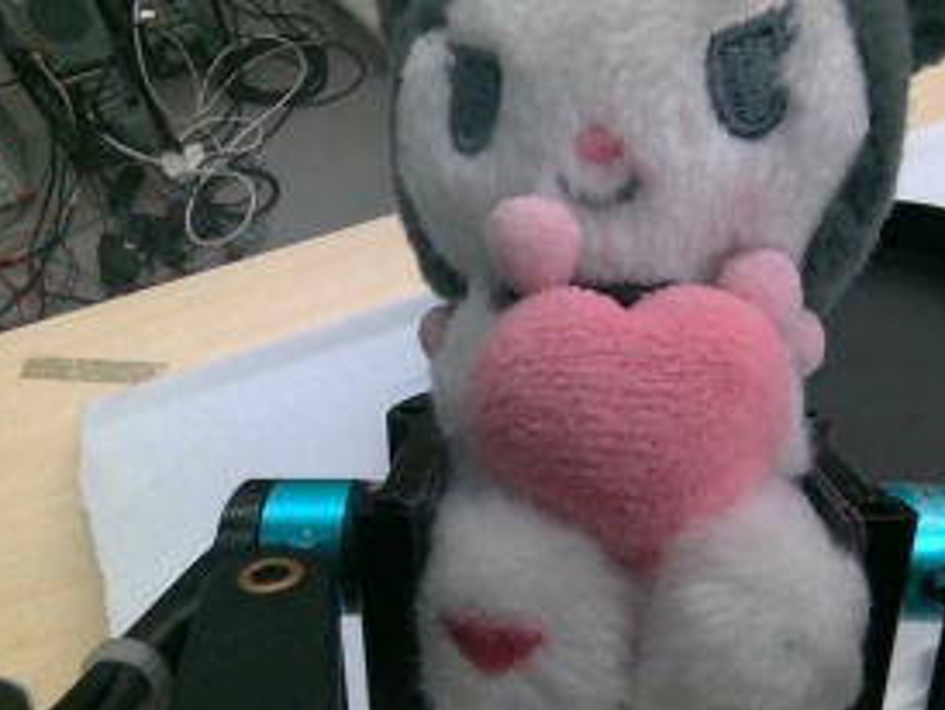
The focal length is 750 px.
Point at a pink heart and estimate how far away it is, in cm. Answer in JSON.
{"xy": [625, 401], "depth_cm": 5.2}
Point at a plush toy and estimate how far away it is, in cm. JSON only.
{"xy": [653, 143], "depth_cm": 5.9}
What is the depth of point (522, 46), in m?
0.060
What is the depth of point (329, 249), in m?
0.395
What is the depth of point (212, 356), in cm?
36.0
